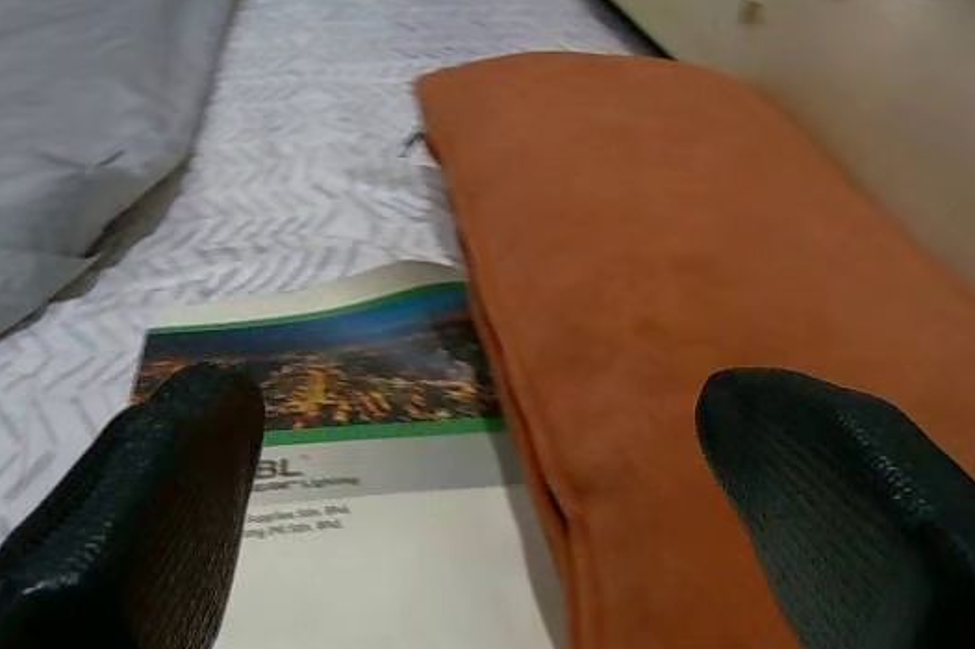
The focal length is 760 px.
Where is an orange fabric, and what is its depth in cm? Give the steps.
Pixel: (660, 238)
Opposite edges: (511, 416), (972, 296)
Apparent size = sqrt((972 - 511)**2 + (416 - 296)**2) = 476 px
Real size ~ 19.4 cm
Depth = focal length * real size / apparent size = 760 * 19.4 / 476 = 31.0 cm
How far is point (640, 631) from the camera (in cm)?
20.3
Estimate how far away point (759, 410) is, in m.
0.09
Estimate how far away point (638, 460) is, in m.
0.24
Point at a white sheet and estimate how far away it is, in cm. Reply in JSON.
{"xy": [303, 191], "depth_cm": 53.1}
